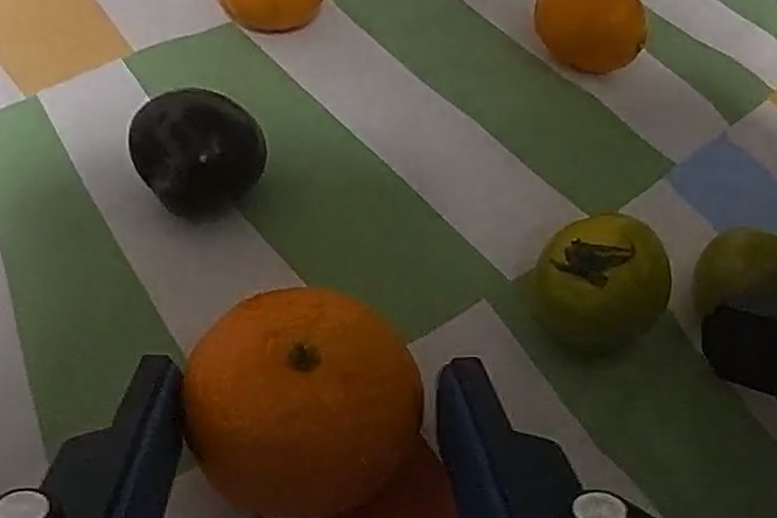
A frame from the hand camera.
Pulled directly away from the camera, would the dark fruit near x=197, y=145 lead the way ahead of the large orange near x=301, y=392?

yes

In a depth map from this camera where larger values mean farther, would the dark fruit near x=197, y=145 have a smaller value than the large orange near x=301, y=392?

no

